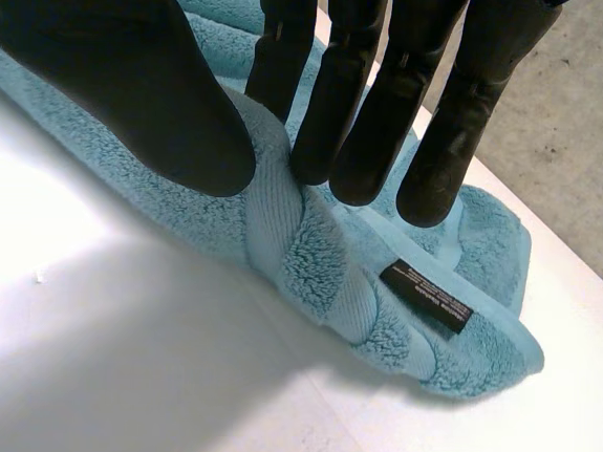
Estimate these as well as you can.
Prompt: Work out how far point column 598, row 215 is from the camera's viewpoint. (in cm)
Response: 55.7 centimetres

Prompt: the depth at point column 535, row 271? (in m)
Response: 0.491 metres

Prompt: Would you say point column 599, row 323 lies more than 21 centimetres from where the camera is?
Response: yes

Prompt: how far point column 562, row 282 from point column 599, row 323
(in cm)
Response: 5.7 centimetres

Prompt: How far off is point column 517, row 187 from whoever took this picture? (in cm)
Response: 60.7 centimetres

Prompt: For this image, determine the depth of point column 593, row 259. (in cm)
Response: 56.9 centimetres

